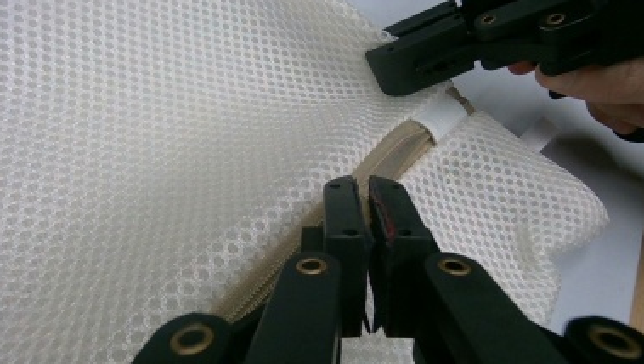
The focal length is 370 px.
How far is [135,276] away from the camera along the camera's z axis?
0.095 m

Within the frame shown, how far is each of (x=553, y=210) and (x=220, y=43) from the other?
0.548 ft

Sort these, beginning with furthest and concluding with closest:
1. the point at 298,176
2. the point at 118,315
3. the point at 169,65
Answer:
1. the point at 169,65
2. the point at 298,176
3. the point at 118,315

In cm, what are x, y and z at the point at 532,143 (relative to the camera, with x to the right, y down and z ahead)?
(11.6, -2.1, 20.1)

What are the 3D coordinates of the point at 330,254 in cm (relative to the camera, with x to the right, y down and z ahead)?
(0.2, 1.5, 7.8)

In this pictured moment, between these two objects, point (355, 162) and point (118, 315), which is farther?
point (355, 162)

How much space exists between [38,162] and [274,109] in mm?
90

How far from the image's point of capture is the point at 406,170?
15.9 cm

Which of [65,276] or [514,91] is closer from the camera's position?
[65,276]

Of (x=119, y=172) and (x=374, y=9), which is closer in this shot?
(x=119, y=172)

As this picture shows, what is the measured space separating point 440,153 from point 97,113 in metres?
0.144

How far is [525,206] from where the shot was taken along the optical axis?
16.1cm

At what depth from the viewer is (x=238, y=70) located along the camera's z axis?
17.1 cm

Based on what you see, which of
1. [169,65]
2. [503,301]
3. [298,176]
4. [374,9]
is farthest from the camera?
[374,9]

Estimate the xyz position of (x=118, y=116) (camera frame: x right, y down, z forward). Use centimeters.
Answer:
(-8.2, -2.6, 14.9)

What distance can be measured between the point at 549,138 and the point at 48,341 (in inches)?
9.28

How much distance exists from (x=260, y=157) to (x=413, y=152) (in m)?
0.069

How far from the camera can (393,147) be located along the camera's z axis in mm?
161

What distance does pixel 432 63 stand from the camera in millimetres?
163

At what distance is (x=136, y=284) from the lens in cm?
9.4

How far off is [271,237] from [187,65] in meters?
0.101

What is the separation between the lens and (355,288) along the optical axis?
0.078 metres

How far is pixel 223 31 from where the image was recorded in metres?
0.172
